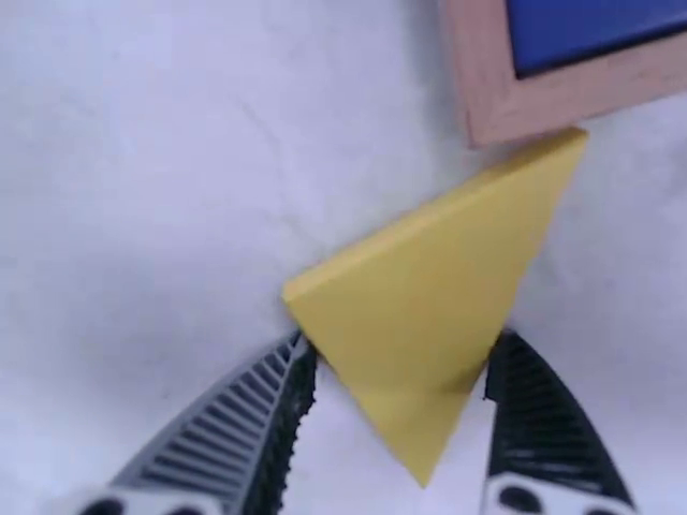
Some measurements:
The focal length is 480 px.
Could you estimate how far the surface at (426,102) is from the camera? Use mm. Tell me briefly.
The depth of the surface at (426,102) is 94mm.

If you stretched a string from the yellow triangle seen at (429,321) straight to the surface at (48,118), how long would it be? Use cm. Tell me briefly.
Between the yellow triangle seen at (429,321) and the surface at (48,118), the distance is 9.0cm.

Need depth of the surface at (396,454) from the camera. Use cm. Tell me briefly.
The depth of the surface at (396,454) is 13.1cm.

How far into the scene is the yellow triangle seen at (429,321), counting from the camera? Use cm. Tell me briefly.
The camera is separated from the yellow triangle seen at (429,321) by 11.2cm.

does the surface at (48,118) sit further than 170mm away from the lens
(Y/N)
N

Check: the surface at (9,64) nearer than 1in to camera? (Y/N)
N

